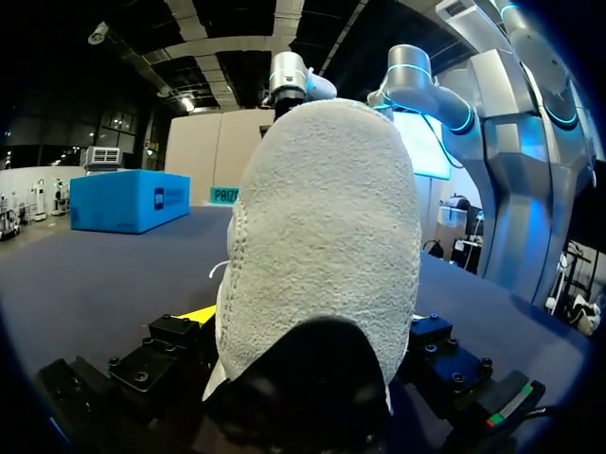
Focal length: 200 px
Q: What is the depth value of the surface at <190, 230> (centimetres)?
A: 42.2 centimetres
Q: I'd like the distance from the camera to the surface at <355, 186>. (Unit: centimetres)
A: 4.7 centimetres
Q: What distance separates the surface at <248, 143> from the camera (centimetres)?
A: 217.9 centimetres
Q: Estimate the camera's range to the surface at <180, 271>. (Unit: centimetres)
A: 20.9 centimetres
